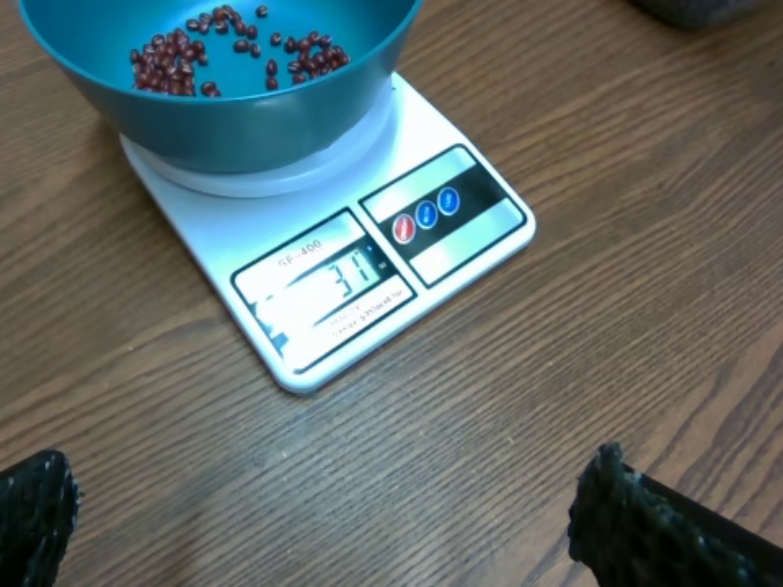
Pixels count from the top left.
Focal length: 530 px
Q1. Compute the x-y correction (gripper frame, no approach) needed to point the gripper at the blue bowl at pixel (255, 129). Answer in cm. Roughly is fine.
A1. 3 centimeters to the left and 4 centimeters up.

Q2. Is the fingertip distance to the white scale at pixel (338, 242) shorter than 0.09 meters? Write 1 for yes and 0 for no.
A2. 0

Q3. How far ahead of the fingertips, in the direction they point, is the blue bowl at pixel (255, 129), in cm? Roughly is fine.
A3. Around 13 centimeters.

